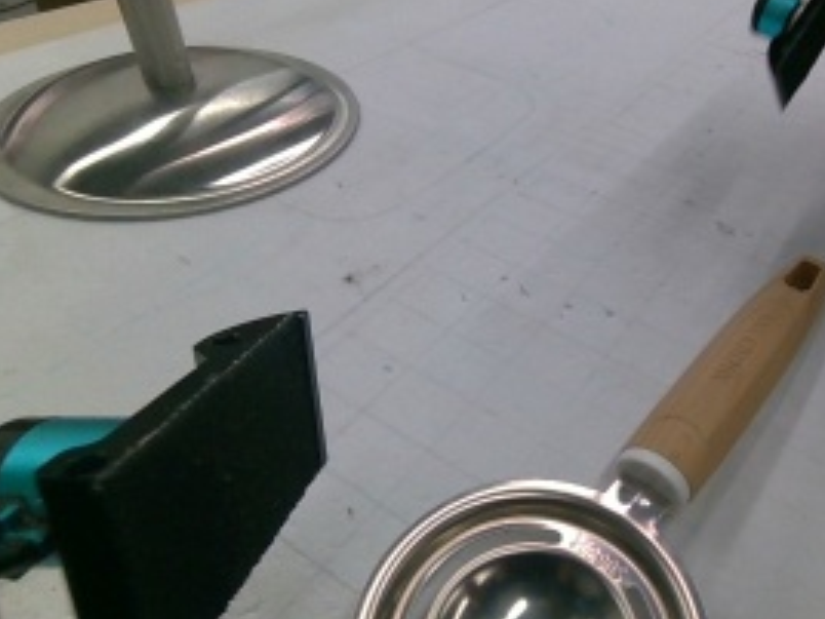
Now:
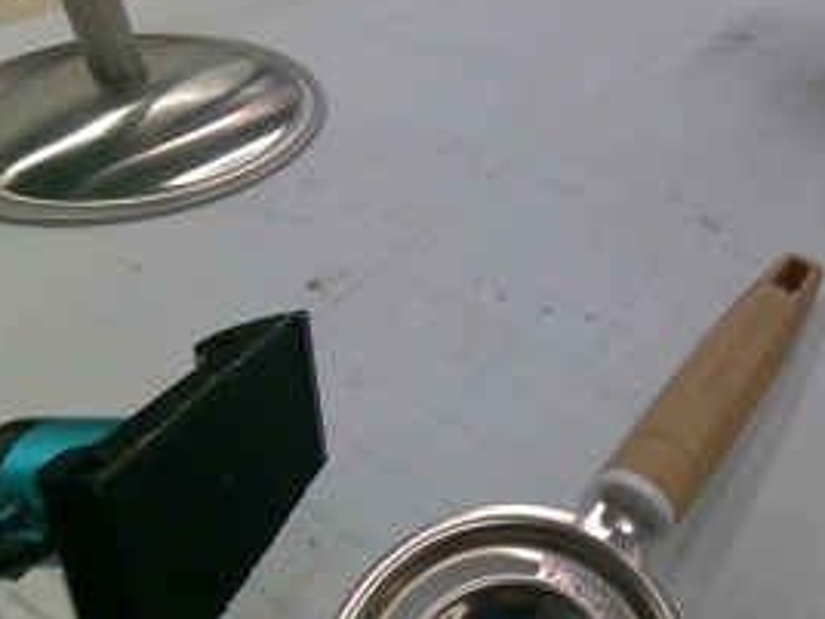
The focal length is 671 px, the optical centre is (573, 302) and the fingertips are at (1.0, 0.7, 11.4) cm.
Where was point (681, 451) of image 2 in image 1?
[696, 432]
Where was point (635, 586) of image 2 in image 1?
[651, 556]
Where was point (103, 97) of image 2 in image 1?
[155, 103]
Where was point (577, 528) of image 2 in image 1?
[596, 502]
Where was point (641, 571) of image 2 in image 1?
[657, 542]
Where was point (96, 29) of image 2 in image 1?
[152, 40]
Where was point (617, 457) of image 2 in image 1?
[635, 437]
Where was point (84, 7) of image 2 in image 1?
[142, 20]
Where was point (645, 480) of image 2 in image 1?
[661, 459]
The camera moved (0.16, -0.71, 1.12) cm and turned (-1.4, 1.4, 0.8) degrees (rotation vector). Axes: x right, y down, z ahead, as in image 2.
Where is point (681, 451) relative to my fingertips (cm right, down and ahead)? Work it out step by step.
Same point in image 1: (696, 432)
Lens distortion: small
With the camera's turn undone = (696, 432) rotated by (1.4, -1.4, -0.8) degrees = (680, 413)
Parallax in y = 413 - 451 = -38 px
Pixels from centre = 413 - 302 = 111 px
Depth = (focal length · move down - pixels from centre · move ahead) / parallax = (671 · (-0.71) - 111 · 1.12) / (-38) = (-476.41 - 124.32) / (-38) = -600.73 / (-38) = 15.8 cm
Right of the camera = (x - centre x) · depth / focal length = (681 - 573) · 15.8 / 671 = 2.5 cm
Down from the camera = (y - centre y) · depth / focal length = (451 - 302) · 15.8 / 671 = 3.5 cm
Offset = (right, down, depth) - fingertips = (2.5, 3.5, 15.8) - (1.0, 0.7, 11.4) = (1.5, 2.8, 4.4) cm
Is that point where the fingertips would close? no
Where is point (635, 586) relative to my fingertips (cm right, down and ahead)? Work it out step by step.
Same point in image 1: (651, 556)
Lens distortion: small
With the camera's turn undone = (651, 556) rotated by (1.4, -1.4, -0.8) degrees = (637, 536)
Parallax in y = 536 - 586 = -50 px
Pixels from centre = 536 - 302 = 234 px
Depth = (focal length · move down - pixels from centre · move ahead) / parallax = (671 · (-0.71) - 234 · 1.12) / (-50) = (-476.41 - 262.08) / (-50) = -738.49 / (-50) = 14.8 cm
Right of the camera = (x - centre x) · depth / focal length = (635 - 573) · 14.8 / 671 = 1.4 cm
Down from the camera = (y - centre y) · depth / focal length = (586 - 302) · 14.8 / 671 = 6.3 cm
Offset = (right, down, depth) - fingertips = (1.4, 6.3, 14.8) - (1.0, 0.7, 11.4) = (0.4, 5.6, 3.4) cm
Is that point where the fingertips would close? no
